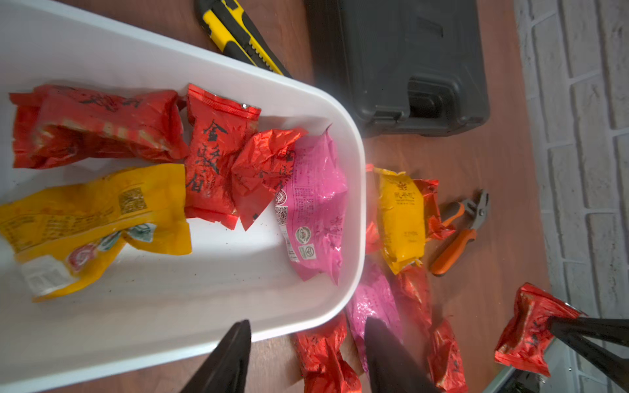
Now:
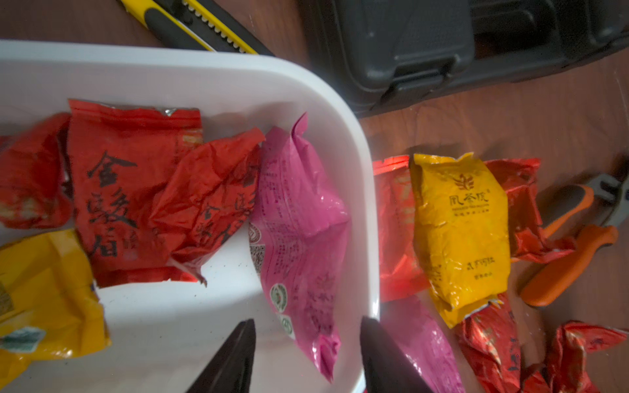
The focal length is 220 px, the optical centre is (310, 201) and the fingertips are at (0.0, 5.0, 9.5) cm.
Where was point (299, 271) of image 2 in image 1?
[318, 218]
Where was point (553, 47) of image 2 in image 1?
[443, 120]
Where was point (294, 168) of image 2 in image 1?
[325, 151]
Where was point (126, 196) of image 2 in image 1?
[220, 151]
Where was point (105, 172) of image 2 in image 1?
[212, 132]
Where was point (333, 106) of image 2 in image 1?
[346, 123]
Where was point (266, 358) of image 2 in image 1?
[277, 294]
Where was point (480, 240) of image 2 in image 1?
[410, 221]
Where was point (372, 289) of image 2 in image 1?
[361, 227]
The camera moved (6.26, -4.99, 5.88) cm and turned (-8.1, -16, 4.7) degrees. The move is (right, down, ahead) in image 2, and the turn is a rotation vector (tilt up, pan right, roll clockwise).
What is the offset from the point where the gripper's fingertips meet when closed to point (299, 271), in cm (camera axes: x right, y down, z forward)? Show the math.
Match in image 1: (318, 218)
Lens distortion: small
Without the rotation = (318, 218) rotated by (8.1, 16, -4.7) degrees = (382, 183)
Parallax in y = 183 - 271 = -88 px
Pixels from centre = 183 - 201 = -18 px
Depth = (focal length · move down - pixels from centre · move ahead) / parallax = (220 · (-4.99) - (-18) · 5.88) / (-88) = (-1097.8 - (-105.84)) / (-88) = -991.96 / (-88) = 11.3 cm
Right of the camera ≈ -0.5 cm
Down from the camera ≈ 3.4 cm
From the fingertips = (right, down, depth) - fingertips = (-0.5, 3.4, 11.3) - (0.0, 5.0, 9.5) = (-0.5, -1.6, 1.8) cm
Would closing now pinch that exact spot? no
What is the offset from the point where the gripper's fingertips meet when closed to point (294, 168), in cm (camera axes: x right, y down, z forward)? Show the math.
Match in image 1: (325, 151)
Lens distortion: small
Without the rotation = (325, 151) rotated by (8.1, 16, -4.7) degrees = (386, 109)
Parallax in x = 386 - 294 = 92 px
Pixels from centre = 386 - 310 = 76 px
Depth = (focal length · move right - pixels from centre · move ahead) / parallax = (220 · 6.26 - 76 · 5.88) / 92 = (1377.2 - 446.88) / 92 = 930.32 / 92 = 10.1 cm
Right of the camera = (x - centre x) · depth / focal length = (294 - 310) · 10.1 / 220 = -0.7 cm
Down from the camera = (y - centre y) · depth / focal length = (168 - 201) · 10.1 / 220 = -1.5 cm
From the fingertips = (right, down, depth) - fingertips = (-0.7, -1.5, 10.1) - (0.0, 5.0, 9.5) = (-0.7, -6.5, 0.6) cm
Would closing now pinch that exact spot? no
